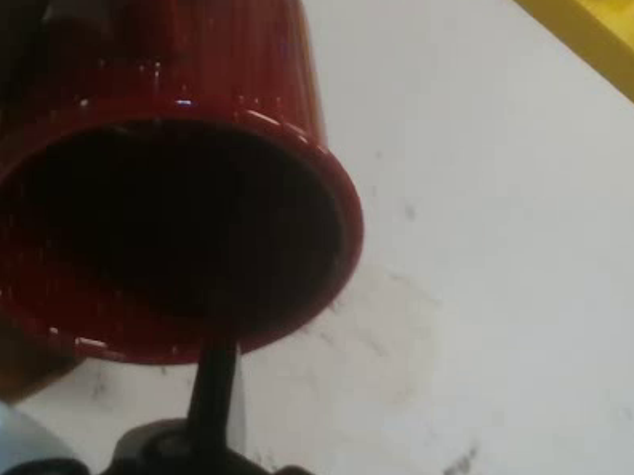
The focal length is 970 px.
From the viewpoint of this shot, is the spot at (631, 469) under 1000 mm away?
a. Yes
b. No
a
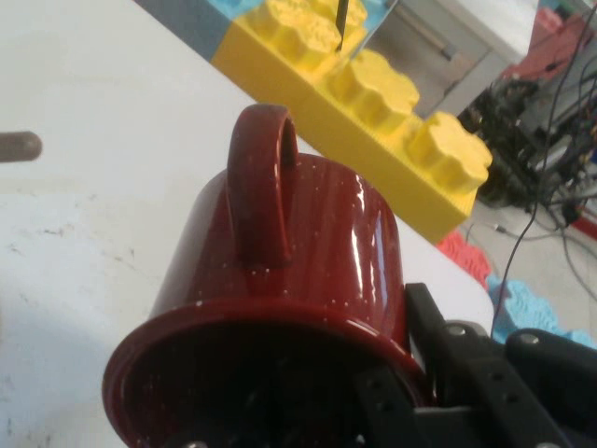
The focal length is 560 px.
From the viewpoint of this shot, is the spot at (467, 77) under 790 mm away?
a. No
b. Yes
a
